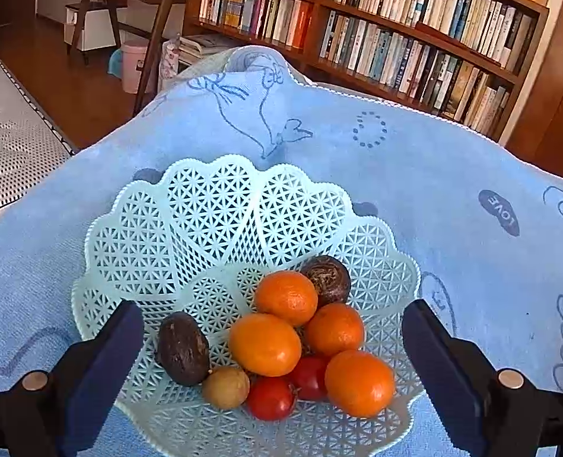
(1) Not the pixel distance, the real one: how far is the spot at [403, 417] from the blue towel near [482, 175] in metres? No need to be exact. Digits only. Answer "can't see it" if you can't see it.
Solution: 0.40
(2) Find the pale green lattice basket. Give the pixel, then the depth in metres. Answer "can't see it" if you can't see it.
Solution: [179, 235], 0.24 m
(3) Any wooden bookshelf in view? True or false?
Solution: true
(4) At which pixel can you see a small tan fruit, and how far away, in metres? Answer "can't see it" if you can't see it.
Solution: [226, 387], 0.18 m
